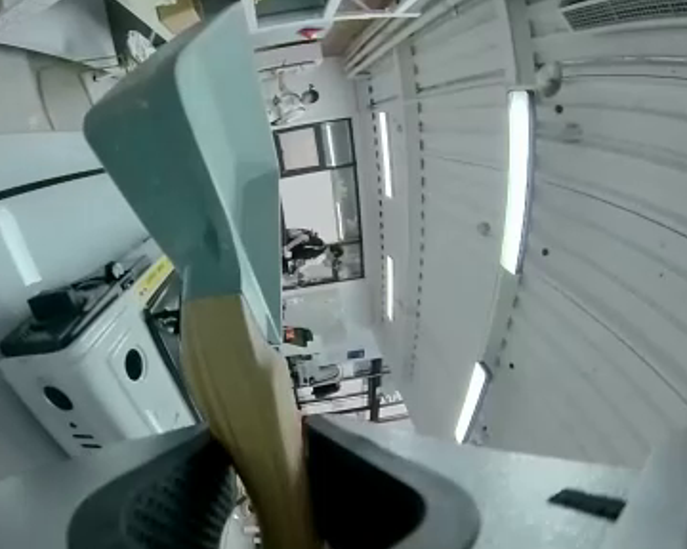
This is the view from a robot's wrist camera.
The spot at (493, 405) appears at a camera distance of 3.01 metres.
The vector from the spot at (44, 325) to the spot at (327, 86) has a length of 5.48 metres.
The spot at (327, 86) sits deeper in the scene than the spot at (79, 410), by 4.41 metres.
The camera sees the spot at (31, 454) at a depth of 0.11 metres.
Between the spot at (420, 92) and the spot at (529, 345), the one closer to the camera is the spot at (529, 345).
